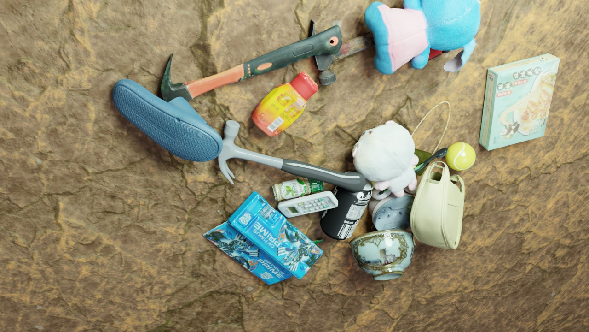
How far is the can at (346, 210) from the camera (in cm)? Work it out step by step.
Endpoints: (366, 180), (337, 240)
Real span ≈ 15.0 cm
Span in pixels = √((366 − 337)² + (240 − 180)²) = 67 px
Focal length ≈ 420 px
Distance from the camera = focal length × real span / span in pixels = 420 × 15.0 / 67 = 94.0 cm
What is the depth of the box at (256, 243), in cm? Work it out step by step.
Endpoints: (232, 215), (303, 277)
Real span ≈ 21.6 cm
Span in pixels = √((303 − 232)² + (277 − 215)²) = 94 px
Distance from the camera = focal length × real span / span in pixels = 420 × 21.6 / 94 = 96.5 cm
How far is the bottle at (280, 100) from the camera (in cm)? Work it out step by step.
Endpoints: (258, 128), (311, 78)
Real span ≈ 13.7 cm
Span in pixels = √((311 − 258)² + (128 − 78)²) = 73 px
Distance from the camera = focal length × real span / span in pixels = 420 × 13.7 / 73 = 78.8 cm
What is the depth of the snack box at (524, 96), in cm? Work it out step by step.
Endpoints: (558, 58), (484, 147)
Real span ≈ 25.8 cm
Span in pixels = √((558 − 484)² + (147 − 58)²) = 116 px
Distance from the camera = focal length × real span / span in pixels = 420 × 25.8 / 116 = 93.4 cm
